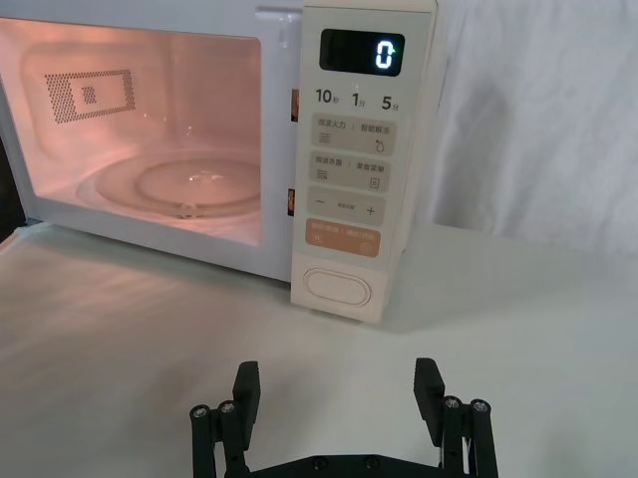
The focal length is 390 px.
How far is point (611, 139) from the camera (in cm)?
51.6
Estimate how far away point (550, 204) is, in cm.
56.8
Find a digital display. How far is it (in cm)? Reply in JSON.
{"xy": [362, 51], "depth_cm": 24.0}
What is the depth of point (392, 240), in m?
0.291
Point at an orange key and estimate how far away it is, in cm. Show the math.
Pixel: (343, 240)
Endpoints: (306, 230), (379, 244)
Size in the image = sqrt((379 - 306)^2 + (244 - 230)^2) = 74 px
Actual size: about 5.7 cm
Depth = focal length * actual size / size in the image = 390 * 5.7 / 74 = 30.0 cm
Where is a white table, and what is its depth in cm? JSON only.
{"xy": [150, 328], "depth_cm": 32.5}
